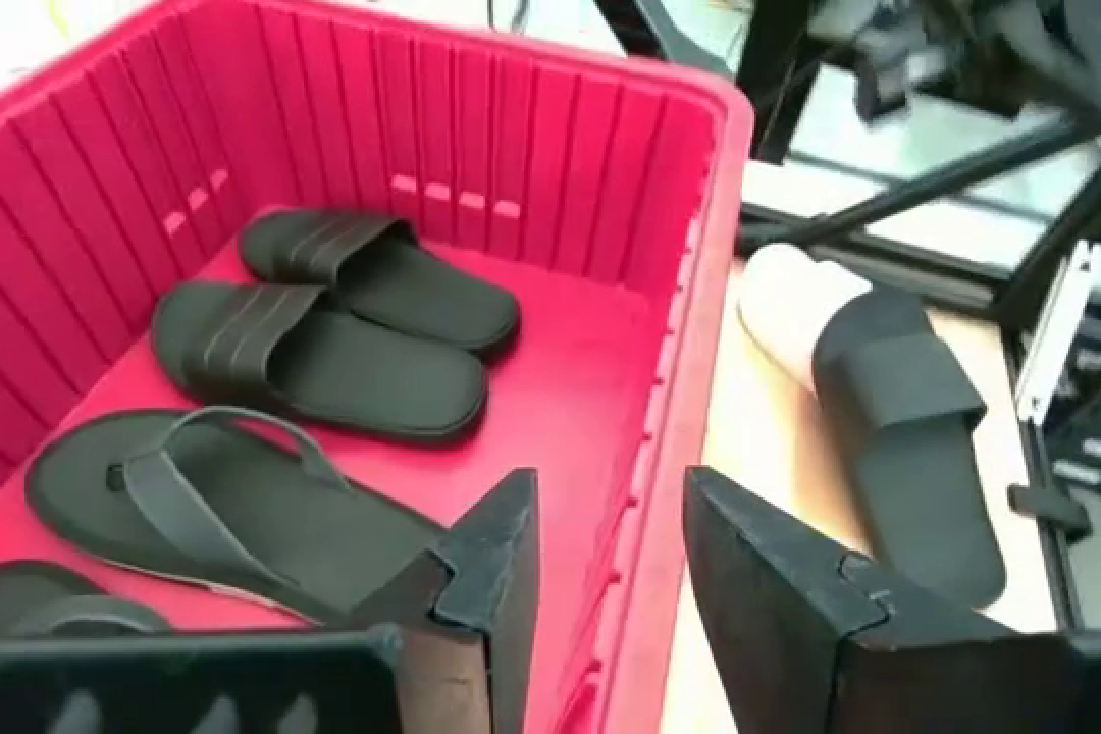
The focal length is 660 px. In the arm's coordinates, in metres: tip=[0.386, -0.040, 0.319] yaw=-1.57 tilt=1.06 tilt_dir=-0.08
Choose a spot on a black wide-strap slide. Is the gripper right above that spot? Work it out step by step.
Black wide-strap slide: pixel (902, 404)
Where the gripper would land: below the picture
Offset right in the picture ≈ 0.259 m
Offset up in the picture ≈ 0.216 m
Picture right, in the arm's axes = (cos(yaw), sin(yaw)) = (cos(-1.57), sin(-1.57)) = (0.001, -1.000)
Picture up, in the arm's axes = (-sin(yaw), cos(yaw)) = (1.000, 0.001)
Move = offset right × picture right + offset up × picture up = 0.259 × (0.001, -1.000) + 0.216 × (1.000, 0.001) = (0.216, -0.259) m
Target = tip + move = (0.386, -0.040) + (0.216, -0.259) = (0.602, -0.299) m
Distance to move = √(0.216² + (-0.259)²) = 0.337 m
Lined up (within 0.02 m)? 0.337 ≥ 0.02, so no
